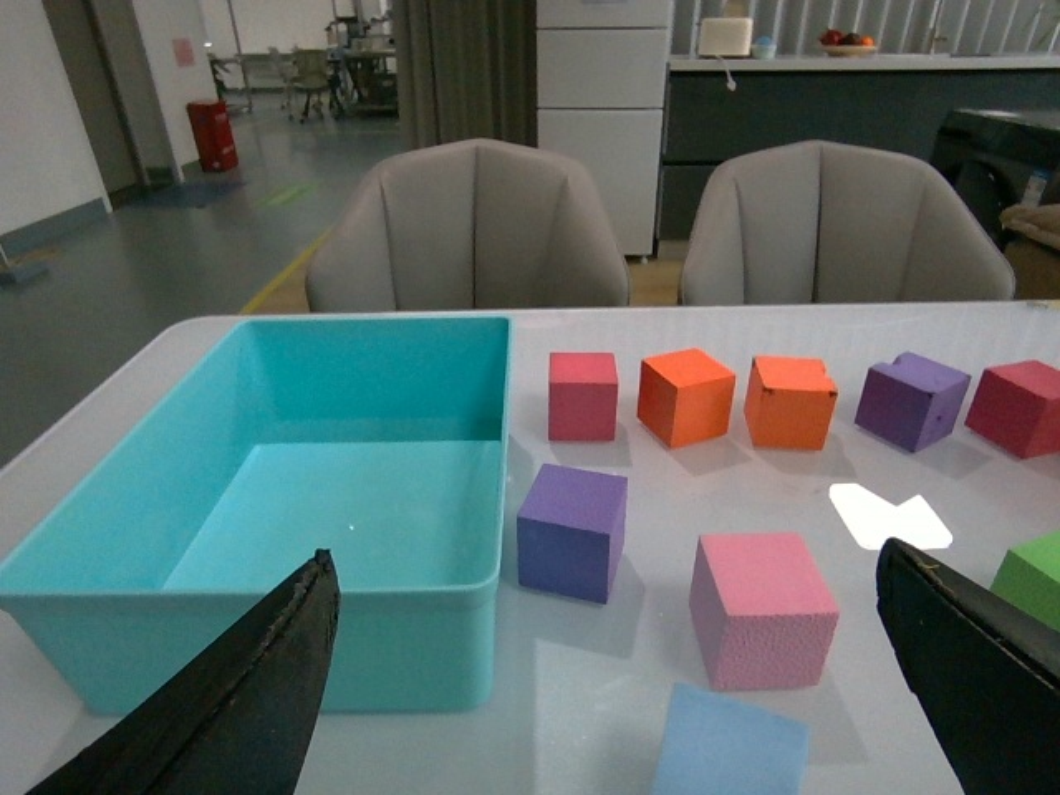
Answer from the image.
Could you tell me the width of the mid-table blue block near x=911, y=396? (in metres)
I'd estimate 0.082 m.
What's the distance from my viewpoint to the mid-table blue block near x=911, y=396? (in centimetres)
Around 54.4 cm.
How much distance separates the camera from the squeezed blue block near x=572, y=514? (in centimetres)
Roughly 39.9 cm from the viewpoint.
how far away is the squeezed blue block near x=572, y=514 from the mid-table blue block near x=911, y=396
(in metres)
It's about 0.333 m.
